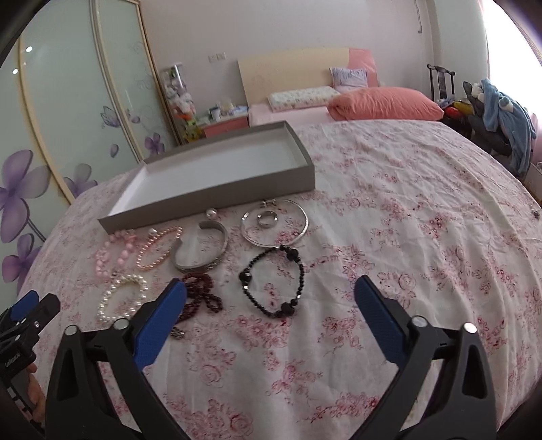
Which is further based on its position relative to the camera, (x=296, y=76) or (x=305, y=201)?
(x=296, y=76)

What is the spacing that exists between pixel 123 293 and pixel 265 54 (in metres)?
2.280

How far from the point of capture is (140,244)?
23.7cm

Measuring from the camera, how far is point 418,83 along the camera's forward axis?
179.7 cm

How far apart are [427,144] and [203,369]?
465mm

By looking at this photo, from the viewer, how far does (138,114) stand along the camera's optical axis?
1.376 m

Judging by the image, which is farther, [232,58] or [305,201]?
[232,58]

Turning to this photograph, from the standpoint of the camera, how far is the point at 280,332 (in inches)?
5.30

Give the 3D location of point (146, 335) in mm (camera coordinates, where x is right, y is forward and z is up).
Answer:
(-49, 62, -46)

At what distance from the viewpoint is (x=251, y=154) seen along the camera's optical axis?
1.174 feet

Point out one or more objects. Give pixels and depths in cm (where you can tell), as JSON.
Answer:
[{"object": "table", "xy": [423, 220], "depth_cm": 18.1}, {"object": "white pearl bracelet", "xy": [105, 305]}, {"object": "ring", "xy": [268, 218]}, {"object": "thin silver bangle", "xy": [274, 239]}, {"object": "empty grey tray", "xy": [208, 203], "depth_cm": 24.7}, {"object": "small peach pearl bracelet", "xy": [149, 257]}]

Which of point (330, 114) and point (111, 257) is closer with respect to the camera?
point (111, 257)

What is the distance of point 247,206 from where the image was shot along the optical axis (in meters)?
0.250

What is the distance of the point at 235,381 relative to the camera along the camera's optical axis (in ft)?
0.363

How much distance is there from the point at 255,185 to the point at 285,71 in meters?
2.122

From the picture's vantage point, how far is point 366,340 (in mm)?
116

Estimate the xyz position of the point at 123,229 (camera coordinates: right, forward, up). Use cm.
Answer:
(-22.2, 25.9, -1.5)

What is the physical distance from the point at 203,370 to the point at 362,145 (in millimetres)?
374
